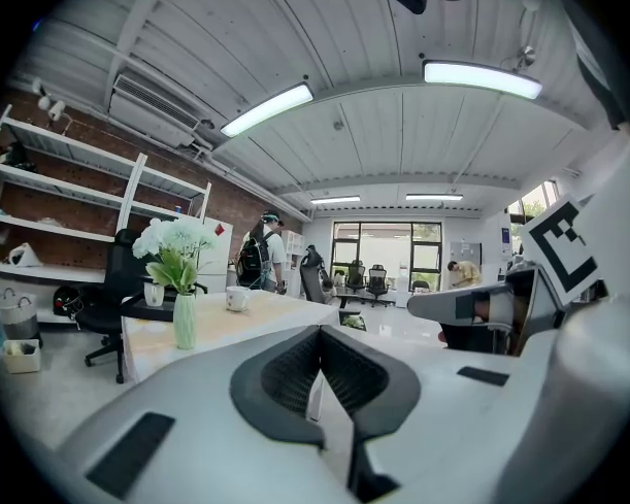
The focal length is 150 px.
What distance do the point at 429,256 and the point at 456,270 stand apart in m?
0.957

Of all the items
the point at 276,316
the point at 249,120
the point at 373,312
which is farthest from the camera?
the point at 373,312

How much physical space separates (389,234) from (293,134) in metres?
3.694

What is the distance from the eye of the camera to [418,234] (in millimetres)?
4049

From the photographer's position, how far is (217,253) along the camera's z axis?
212.6 centimetres

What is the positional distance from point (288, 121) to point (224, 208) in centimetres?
199.2

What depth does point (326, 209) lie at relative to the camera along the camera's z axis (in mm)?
5013

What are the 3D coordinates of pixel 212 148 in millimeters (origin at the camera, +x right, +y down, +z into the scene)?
(-1707, -1717, 2046)

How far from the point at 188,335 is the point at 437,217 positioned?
5.332 meters

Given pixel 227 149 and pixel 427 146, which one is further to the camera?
pixel 227 149

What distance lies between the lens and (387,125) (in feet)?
5.214

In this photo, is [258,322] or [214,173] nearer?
[258,322]

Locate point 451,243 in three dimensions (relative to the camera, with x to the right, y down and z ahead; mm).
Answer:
(3556, -211, 3297)

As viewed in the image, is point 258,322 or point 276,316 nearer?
point 258,322

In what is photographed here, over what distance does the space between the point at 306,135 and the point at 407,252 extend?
12.888 feet

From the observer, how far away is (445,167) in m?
2.062

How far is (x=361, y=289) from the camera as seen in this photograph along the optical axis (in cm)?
429.8

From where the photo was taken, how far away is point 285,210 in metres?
4.379

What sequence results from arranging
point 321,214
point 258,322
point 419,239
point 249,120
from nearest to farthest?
point 258,322 < point 249,120 < point 419,239 < point 321,214

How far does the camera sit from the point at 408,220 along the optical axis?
4.137 m

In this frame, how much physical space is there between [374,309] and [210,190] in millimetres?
4354

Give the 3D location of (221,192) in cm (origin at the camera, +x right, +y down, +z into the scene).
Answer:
(-183.0, -116.3, 266.8)

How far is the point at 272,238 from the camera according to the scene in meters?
1.538
